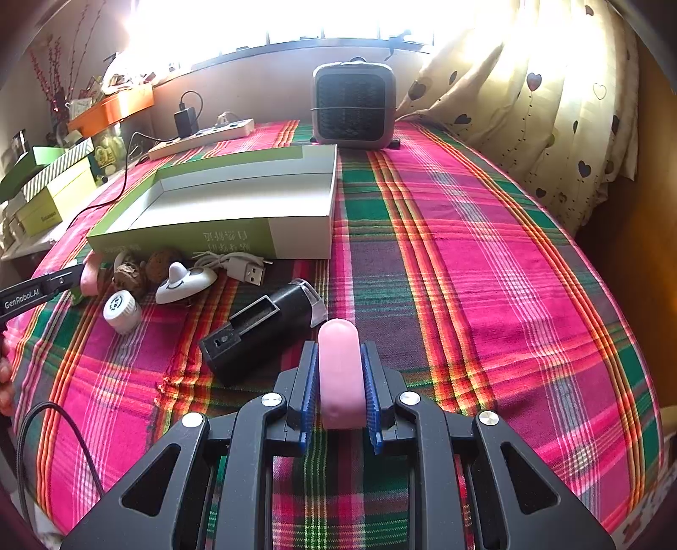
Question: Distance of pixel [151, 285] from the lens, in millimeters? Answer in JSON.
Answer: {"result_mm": 165}

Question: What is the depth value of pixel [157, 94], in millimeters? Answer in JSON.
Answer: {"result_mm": 469}

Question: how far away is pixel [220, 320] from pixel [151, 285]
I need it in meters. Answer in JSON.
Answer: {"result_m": 0.079}

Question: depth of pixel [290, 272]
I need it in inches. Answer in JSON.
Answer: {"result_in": 6.8}

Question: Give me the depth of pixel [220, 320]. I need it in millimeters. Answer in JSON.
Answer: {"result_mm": 145}

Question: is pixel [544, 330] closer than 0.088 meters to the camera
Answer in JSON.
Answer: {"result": false}

